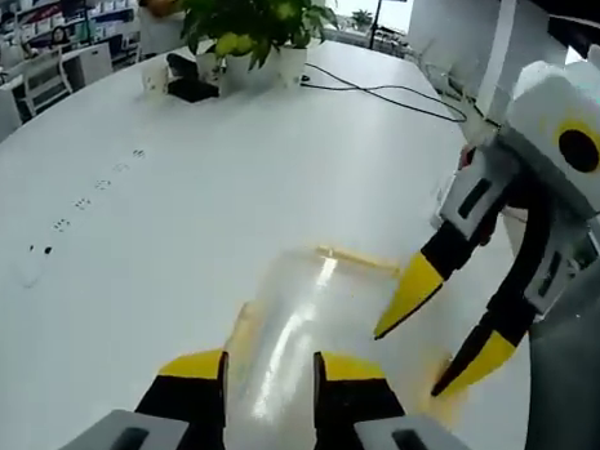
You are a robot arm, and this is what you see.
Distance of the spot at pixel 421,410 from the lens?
Approximately 6.8 in

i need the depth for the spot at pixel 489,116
Approximately 141.1 in

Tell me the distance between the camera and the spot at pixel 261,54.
Approximately 19.6 in

